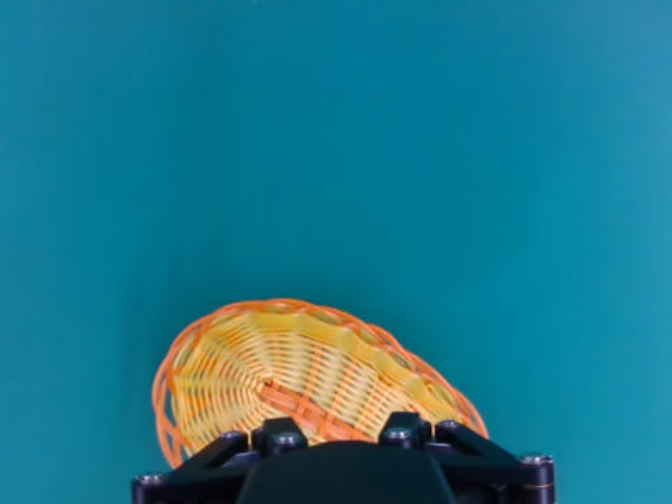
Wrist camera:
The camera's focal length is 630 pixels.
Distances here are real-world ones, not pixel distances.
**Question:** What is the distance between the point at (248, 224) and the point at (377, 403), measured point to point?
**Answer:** 14.4 cm

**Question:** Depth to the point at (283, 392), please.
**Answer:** 40.9 cm

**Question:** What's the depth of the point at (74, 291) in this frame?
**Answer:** 42.4 cm

